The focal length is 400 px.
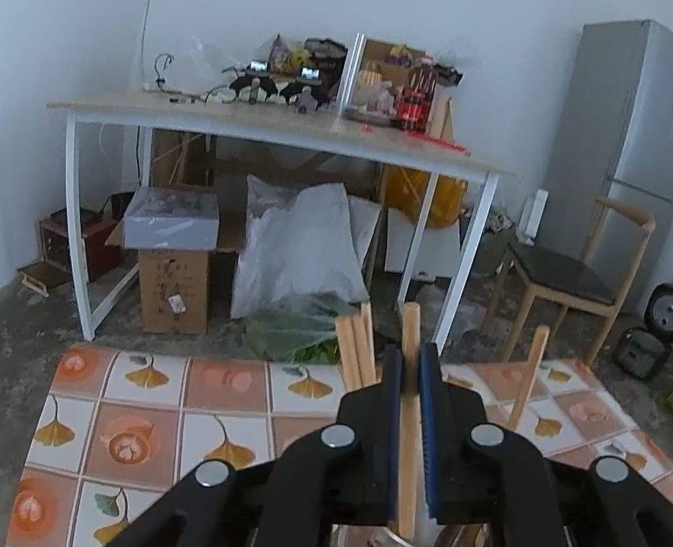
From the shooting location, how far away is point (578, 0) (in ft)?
5.364

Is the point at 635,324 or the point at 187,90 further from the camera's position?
the point at 635,324

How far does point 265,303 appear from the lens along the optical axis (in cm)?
133.2

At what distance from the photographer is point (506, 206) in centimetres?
218.7

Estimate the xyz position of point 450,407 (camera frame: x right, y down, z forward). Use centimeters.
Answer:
(2.6, 3.2, 8.8)

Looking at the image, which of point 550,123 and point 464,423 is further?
point 550,123

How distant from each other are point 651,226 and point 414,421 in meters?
1.258

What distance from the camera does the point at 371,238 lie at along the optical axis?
1.551m

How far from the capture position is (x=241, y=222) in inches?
52.34

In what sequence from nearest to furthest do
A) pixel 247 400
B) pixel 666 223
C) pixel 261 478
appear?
pixel 261 478 → pixel 247 400 → pixel 666 223

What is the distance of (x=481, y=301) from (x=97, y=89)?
2.173 m

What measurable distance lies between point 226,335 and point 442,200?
1113mm

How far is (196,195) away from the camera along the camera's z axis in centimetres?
126.9

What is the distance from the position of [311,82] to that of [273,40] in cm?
57.8

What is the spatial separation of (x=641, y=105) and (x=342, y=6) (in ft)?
5.197

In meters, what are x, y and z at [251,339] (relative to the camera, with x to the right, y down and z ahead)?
(-0.268, 0.204, 1.224)

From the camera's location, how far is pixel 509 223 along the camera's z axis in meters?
1.985

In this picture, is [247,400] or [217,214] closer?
[247,400]

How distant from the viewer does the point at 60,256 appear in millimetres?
1395

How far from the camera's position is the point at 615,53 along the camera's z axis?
1447 mm

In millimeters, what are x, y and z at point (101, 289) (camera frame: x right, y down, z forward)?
(-916, 65, 1355)

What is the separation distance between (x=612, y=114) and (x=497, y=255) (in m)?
0.973

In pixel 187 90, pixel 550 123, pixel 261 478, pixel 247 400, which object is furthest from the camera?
pixel 550 123
